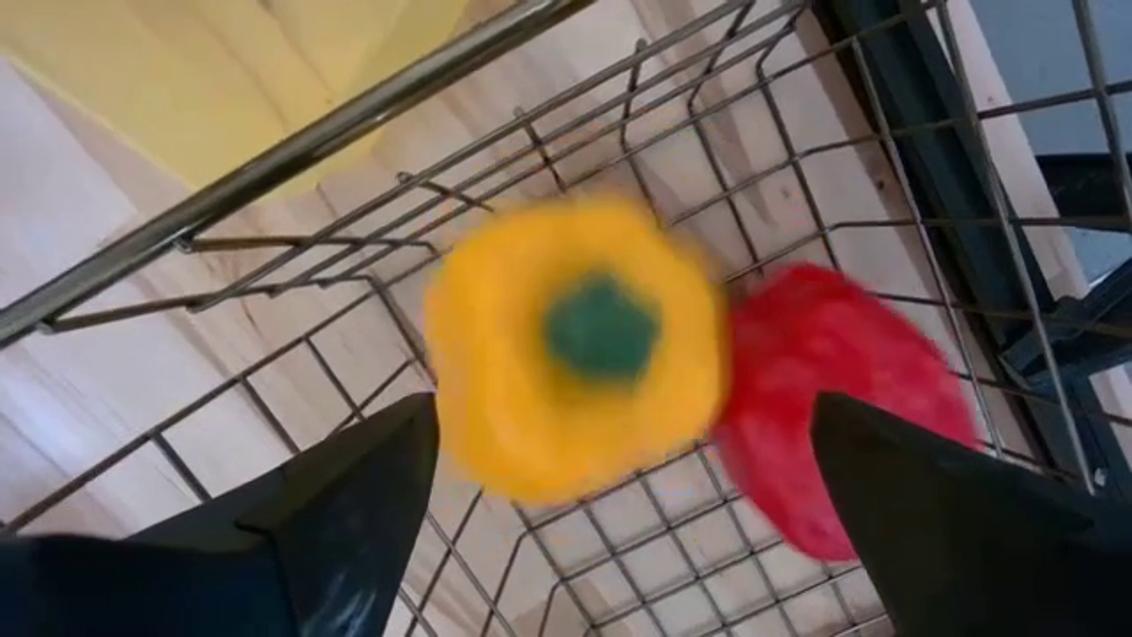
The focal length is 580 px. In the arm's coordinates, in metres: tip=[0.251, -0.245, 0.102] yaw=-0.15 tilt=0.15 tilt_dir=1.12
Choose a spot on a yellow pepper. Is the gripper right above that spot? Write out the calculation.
Yellow pepper: at (575, 306)
Where the gripper would land: (615, 378)
Error right in the image ~ -0.009 m
Error up in the image ~ 0.017 m
Image right, in the arm's axes = (cos(yaw), sin(yaw)) = (cos(-0.15), sin(-0.15)) = (0.989, -0.149)
Image up, in the arm's axes = (-sin(yaw), cos(yaw)) = (0.149, 0.989)
Move = error right * image right + error up * image up = -0.009 * (0.989, -0.149) + 0.017 * (0.149, 0.989) = (-0.006, 0.018) m
Target = tip + move = (0.251, -0.245) + (-0.006, 0.018) = (0.245, -0.227) m
Length of the move = sqrt((-0.006)**2 + 0.018**2) = 0.019 m
Lined up (within 0.02 m)? 0.019 < 0.02, so yes
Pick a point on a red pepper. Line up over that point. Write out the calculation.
Red pepper: at (819, 342)
Where the gripper would land: (615, 378)
Error right in the image ~ 0.057 m
Error up in the image ~ 0.004 m
Image right, in the arm's axes = (cos(yaw), sin(yaw)) = (cos(-0.15), sin(-0.15)) = (0.989, -0.149)
Image up, in the arm's axes = (-sin(yaw), cos(yaw)) = (0.149, 0.989)
Move = error right * image right + error up * image up = 0.057 * (0.989, -0.149) + 0.004 * (0.149, 0.989) = (0.057, -0.005) m
Target = tip + move = (0.251, -0.245) + (0.057, -0.005) = (0.308, -0.250) m
Length of the move = sqrt(0.057**2 + (-0.005)**2) = 0.057 m
Lined up already (within 0.02 m)? 0.057 >= 0.02, so no
